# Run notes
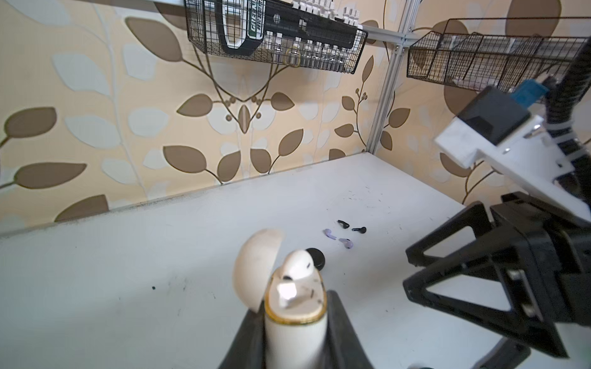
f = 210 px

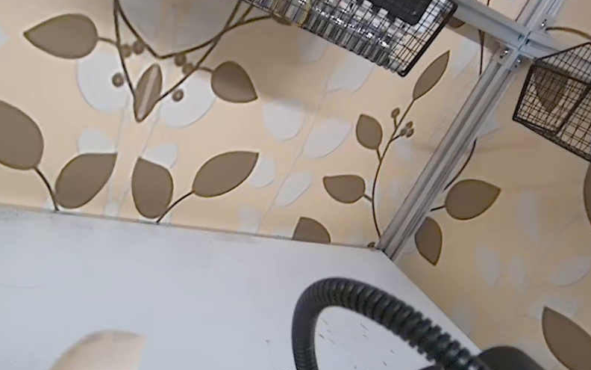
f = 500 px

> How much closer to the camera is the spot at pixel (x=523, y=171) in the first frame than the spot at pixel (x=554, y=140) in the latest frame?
69.9 cm
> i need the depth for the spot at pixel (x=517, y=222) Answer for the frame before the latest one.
approx. 13.7 cm
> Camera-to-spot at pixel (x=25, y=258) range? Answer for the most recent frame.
approx. 51.6 cm
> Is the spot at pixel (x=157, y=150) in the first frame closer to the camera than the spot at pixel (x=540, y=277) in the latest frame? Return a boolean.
true
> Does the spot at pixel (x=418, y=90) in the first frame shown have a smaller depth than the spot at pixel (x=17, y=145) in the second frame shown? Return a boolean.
false
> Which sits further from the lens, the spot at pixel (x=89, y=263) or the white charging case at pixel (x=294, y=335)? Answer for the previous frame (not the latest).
the spot at pixel (x=89, y=263)
